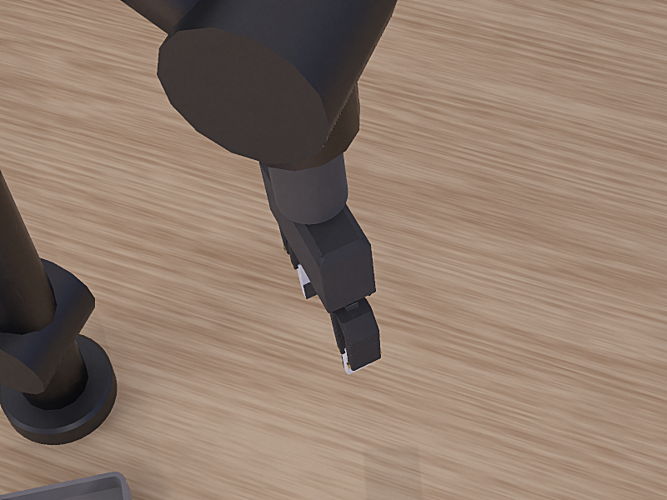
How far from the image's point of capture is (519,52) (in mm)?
1435

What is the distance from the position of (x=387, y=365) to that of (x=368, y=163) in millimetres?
277

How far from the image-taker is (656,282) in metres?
1.24

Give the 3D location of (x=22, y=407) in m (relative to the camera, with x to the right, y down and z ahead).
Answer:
(-0.318, 0.162, 1.117)

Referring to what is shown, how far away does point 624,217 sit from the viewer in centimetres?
128.6

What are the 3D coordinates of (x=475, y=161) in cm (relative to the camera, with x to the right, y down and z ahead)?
(17.4, -10.9, 133.5)

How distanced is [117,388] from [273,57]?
0.75 meters

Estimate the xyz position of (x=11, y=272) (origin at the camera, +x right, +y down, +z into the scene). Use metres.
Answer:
(-0.270, 0.019, 0.915)

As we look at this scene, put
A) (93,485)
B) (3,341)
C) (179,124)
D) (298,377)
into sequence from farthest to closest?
(179,124) → (298,377) → (93,485) → (3,341)

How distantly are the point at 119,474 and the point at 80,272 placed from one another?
0.891 ft

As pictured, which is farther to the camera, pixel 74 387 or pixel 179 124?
pixel 179 124

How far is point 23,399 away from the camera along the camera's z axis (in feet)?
3.68

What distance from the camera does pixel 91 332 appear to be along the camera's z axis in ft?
3.96

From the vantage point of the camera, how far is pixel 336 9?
512 mm

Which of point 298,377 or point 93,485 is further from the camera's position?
point 298,377

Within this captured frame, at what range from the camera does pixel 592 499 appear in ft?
3.59

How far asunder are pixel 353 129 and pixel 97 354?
2.107 ft

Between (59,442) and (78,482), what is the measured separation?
6.6 cm

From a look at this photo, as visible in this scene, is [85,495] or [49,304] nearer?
[49,304]

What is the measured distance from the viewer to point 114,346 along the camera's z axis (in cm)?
119.5

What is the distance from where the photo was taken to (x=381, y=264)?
125.2 cm

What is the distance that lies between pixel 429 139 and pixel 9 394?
1.912 ft

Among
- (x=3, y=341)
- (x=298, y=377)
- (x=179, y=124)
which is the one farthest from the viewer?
(x=179, y=124)
